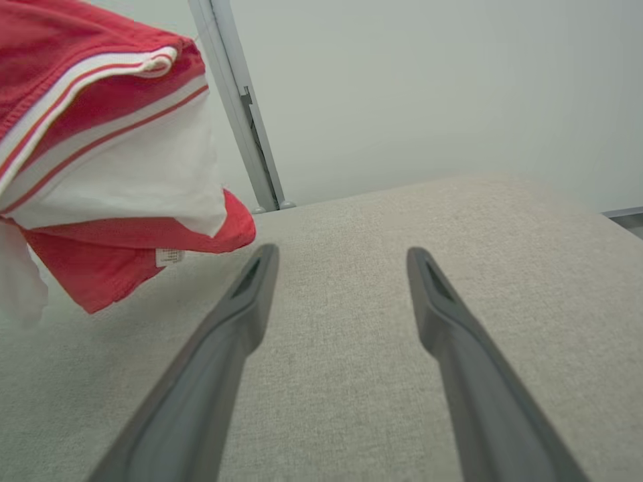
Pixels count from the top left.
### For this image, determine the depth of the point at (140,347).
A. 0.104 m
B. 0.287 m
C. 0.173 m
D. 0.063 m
B

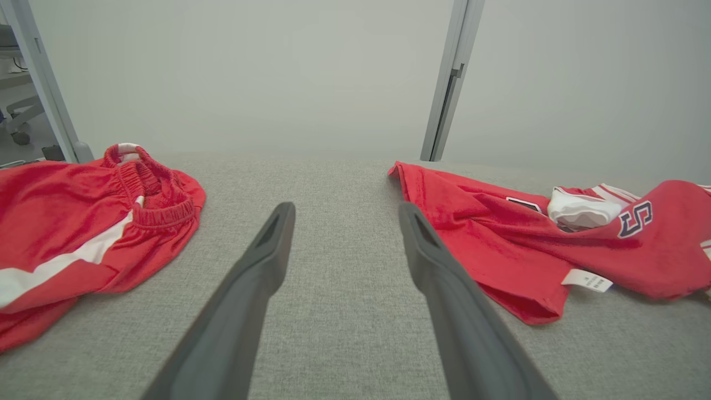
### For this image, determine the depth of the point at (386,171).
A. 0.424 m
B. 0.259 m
A

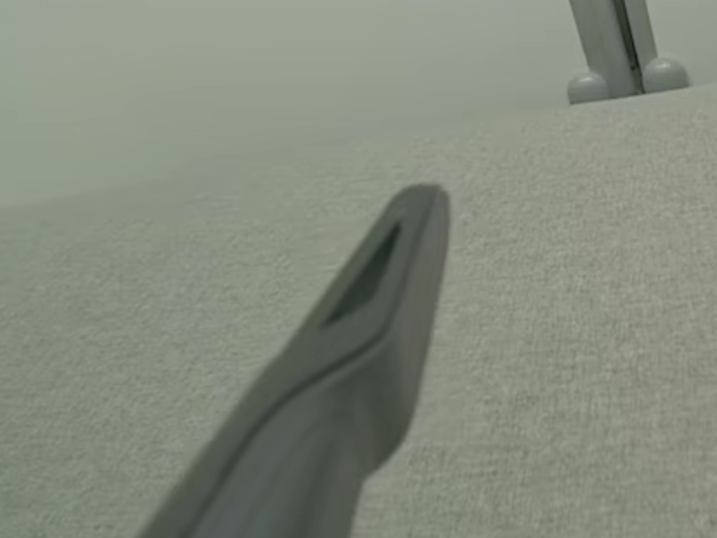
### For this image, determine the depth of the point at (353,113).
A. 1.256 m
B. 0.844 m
B

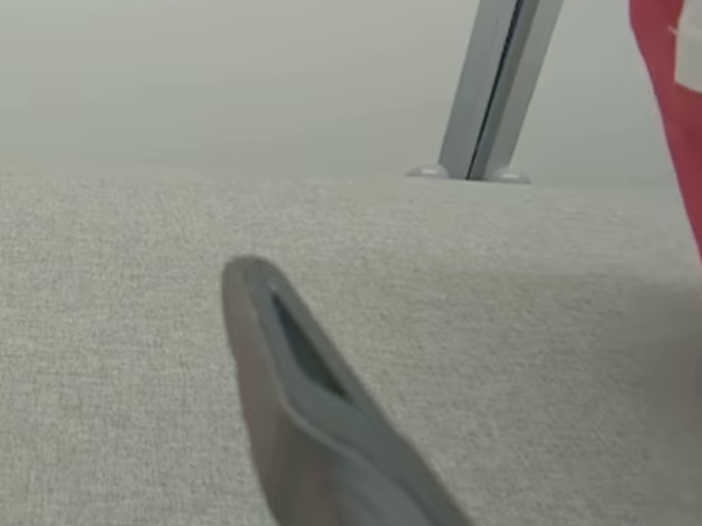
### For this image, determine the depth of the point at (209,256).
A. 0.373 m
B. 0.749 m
A

